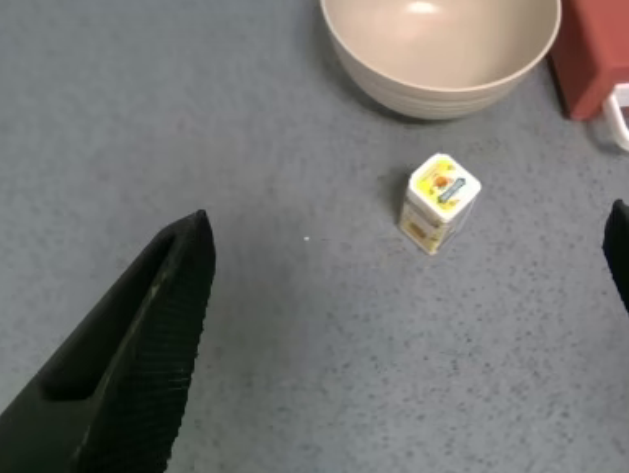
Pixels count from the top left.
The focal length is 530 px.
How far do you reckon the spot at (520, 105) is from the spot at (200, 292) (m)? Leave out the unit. 0.467
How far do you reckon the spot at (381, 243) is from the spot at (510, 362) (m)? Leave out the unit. 0.144
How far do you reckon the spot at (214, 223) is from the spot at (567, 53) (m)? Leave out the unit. 0.355
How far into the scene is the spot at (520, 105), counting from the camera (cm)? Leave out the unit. 49.7
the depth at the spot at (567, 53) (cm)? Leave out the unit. 46.7
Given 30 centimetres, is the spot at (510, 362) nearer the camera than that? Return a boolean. False
